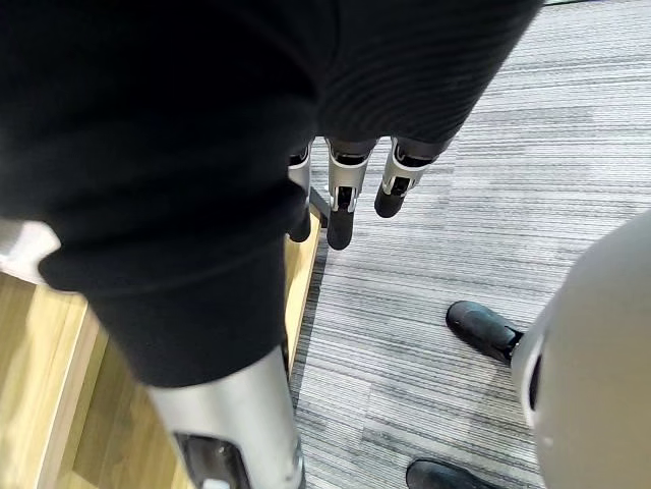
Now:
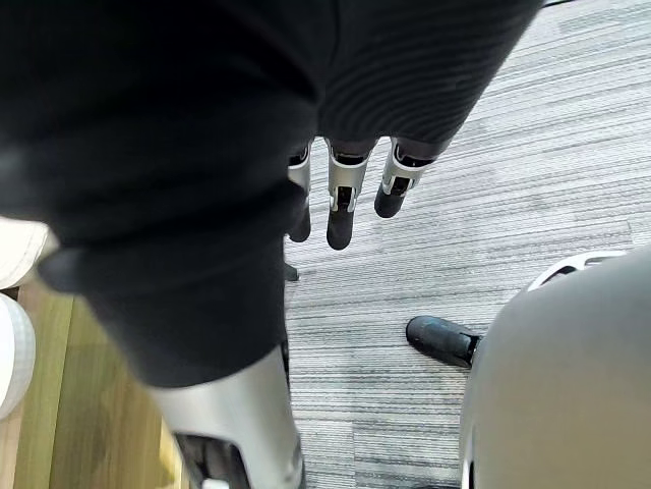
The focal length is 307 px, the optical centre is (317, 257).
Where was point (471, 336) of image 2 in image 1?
[516, 332]
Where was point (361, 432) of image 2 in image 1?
[378, 394]
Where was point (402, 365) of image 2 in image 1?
[434, 343]
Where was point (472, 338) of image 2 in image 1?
[517, 334]
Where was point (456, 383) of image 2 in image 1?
[485, 373]
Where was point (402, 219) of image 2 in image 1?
[471, 200]
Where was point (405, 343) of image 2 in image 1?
[442, 324]
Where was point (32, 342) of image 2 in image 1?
hidden
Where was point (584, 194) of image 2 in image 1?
out of view
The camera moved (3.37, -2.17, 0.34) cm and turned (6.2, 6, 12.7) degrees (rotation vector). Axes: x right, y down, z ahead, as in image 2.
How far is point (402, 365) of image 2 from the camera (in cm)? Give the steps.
Match in image 1: (434, 343)
Lens distortion: small
Without the rotation = (434, 343) rotated by (-6.2, -6, -12.7) degrees = (421, 351)
Disparity in x = 421 - 402 = 19 px
Pixels from centre = 421 - 317 = 104 px
Depth = (focal length · move right - pixels from centre · move ahead) / disparity = (307 · 3.37 - 104 · 0.34) / 19 = (1034.59 - 35.36) / 19 = 999.23 / 19 = 52.6 cm
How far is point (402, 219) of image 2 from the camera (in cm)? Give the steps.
Match in image 1: (471, 200)
Lens distortion: small
Without the rotation = (471, 200) rotated by (-6.2, -6, -12.7) degrees = (419, 208)
Disparity in x = 419 - 402 = 17 px
Pixels from centre = 419 - 317 = 102 px
Depth = (focal length · move right - pixels from centre · move ahead) / disparity = (307 · 3.37 - 102 · 0.34) / 17 = (1034.59 - 34.68) / 17 = 999.91 / 17 = 58.8 cm
